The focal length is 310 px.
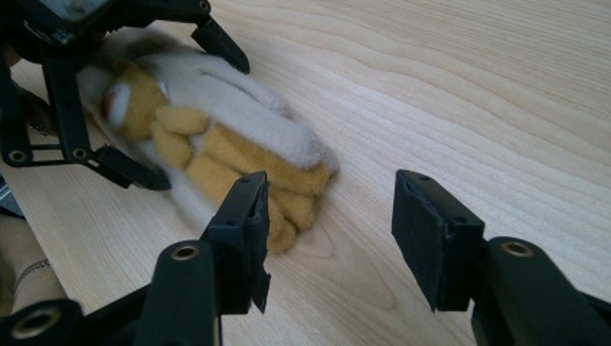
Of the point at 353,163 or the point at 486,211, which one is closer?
the point at 486,211

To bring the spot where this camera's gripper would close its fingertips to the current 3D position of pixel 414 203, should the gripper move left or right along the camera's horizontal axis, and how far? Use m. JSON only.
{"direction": "right", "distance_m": 0.020}

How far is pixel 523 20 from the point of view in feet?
0.644

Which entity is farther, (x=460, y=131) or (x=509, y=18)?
(x=509, y=18)

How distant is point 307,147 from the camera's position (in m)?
0.152

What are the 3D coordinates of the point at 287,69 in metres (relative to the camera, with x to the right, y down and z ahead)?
(-0.012, -0.073, 0.222)

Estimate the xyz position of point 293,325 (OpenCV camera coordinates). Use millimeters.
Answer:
(-6, 72, 148)

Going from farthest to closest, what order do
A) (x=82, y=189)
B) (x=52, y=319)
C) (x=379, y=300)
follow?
(x=82, y=189) → (x=379, y=300) → (x=52, y=319)

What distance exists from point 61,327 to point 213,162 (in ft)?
0.383

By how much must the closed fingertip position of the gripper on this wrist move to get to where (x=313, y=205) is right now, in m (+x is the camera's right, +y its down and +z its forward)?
(-0.004, 0.011, 0.053)

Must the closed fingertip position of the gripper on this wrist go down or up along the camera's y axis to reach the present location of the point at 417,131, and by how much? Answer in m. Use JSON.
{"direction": "up", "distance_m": 0.030}

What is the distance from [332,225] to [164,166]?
3.94 inches

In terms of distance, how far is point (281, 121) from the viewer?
15.9 cm

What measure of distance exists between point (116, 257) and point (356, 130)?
16.3 cm

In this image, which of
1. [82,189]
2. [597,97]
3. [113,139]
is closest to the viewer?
[597,97]

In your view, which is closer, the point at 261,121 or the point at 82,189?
the point at 261,121

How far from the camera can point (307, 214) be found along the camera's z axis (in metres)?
0.162

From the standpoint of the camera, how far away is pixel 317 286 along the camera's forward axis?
0.153 metres

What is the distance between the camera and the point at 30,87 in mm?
284

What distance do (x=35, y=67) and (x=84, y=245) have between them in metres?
0.216

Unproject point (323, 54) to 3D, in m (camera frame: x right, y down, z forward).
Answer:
(0.013, -0.084, 0.222)

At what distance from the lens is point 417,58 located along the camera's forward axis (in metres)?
0.202

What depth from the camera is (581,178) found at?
0.490 ft

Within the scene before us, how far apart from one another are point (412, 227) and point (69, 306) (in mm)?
77

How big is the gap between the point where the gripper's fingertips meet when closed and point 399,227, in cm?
2.9

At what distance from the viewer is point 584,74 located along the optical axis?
172mm

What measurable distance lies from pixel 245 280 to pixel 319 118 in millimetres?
140
